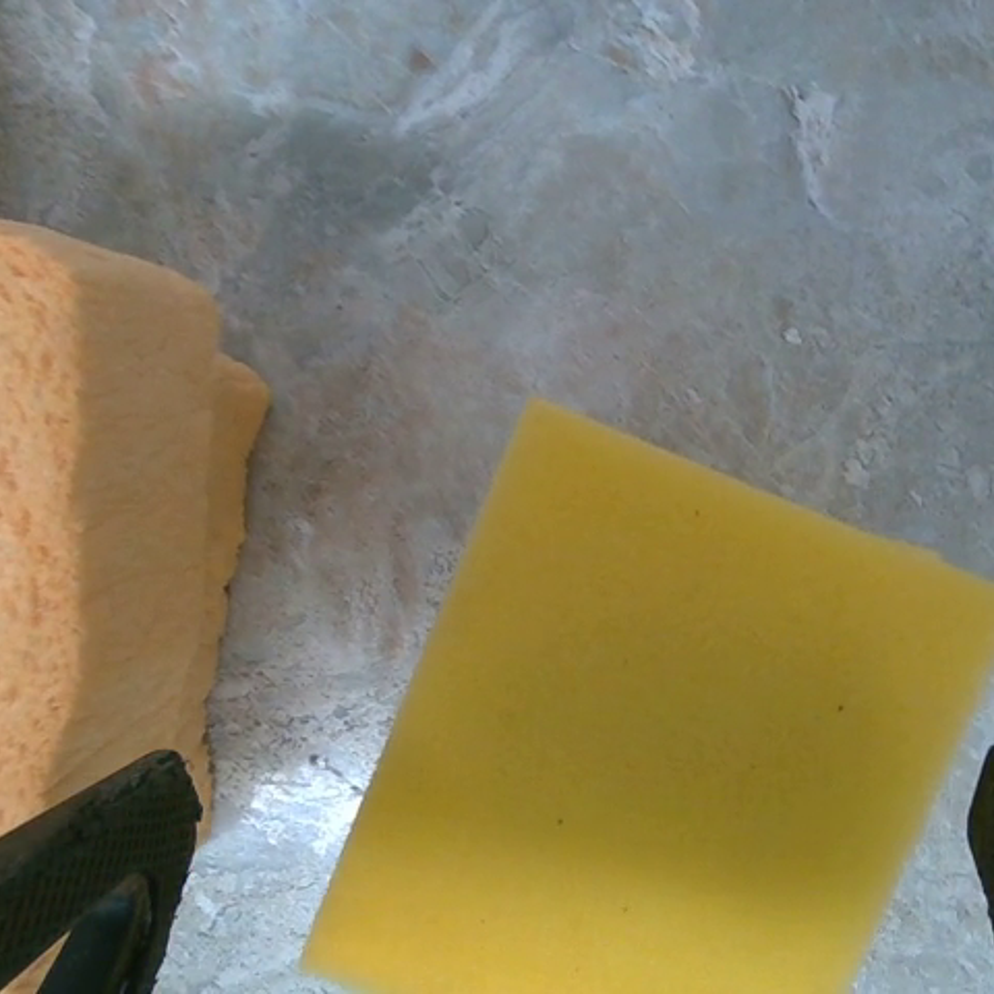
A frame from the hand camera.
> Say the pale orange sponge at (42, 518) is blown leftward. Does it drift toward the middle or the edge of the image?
the edge
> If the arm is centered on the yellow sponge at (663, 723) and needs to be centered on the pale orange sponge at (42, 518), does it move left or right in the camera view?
left
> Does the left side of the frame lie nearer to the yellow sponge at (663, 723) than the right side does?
no
